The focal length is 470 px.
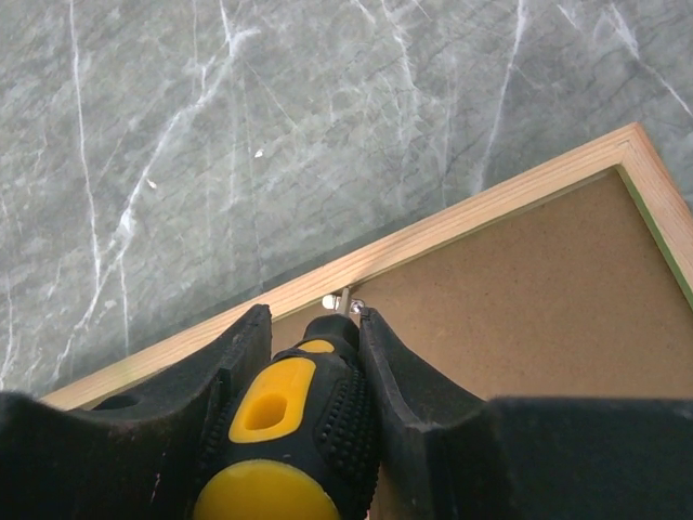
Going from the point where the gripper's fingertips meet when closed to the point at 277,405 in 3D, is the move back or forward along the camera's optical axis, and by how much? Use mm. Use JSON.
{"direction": "back", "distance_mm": 60}

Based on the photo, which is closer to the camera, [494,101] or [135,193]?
[494,101]

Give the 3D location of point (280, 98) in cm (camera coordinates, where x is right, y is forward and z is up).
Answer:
(-4.0, 28.4, 9.9)

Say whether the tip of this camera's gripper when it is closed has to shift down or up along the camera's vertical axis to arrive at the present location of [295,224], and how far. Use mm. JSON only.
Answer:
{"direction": "up", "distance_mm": 39}

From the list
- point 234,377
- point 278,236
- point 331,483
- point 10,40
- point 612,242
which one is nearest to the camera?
point 331,483

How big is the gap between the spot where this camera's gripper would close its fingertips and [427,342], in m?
0.119

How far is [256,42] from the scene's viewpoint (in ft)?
0.950

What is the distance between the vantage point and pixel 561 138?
9.77 inches

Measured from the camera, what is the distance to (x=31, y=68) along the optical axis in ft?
1.080

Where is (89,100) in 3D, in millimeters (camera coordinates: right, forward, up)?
(-178, 317, 110)

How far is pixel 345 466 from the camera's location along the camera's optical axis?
7.7 cm

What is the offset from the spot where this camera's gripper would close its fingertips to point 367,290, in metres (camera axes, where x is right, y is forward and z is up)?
(0.022, 0.113, 0.001)

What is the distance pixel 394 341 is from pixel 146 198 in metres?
0.246

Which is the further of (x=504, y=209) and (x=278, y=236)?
(x=278, y=236)

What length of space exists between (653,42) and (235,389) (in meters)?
0.267

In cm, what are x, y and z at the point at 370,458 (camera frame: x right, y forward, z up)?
(0.4, 8.5, -3.6)

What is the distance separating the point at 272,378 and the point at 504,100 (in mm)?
219

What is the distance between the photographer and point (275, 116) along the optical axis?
28.5 cm

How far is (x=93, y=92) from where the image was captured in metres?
0.316

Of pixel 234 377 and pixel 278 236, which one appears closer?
pixel 234 377

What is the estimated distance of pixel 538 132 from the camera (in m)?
0.251

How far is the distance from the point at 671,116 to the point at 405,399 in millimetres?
240

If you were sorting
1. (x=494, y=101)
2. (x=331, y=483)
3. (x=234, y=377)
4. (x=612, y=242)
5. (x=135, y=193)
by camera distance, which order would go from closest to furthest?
(x=331, y=483) → (x=234, y=377) → (x=612, y=242) → (x=494, y=101) → (x=135, y=193)

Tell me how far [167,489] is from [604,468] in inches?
2.18

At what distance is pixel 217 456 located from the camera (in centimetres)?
7.8

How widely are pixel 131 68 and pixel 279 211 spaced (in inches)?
5.80

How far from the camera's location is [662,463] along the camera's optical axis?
32 mm
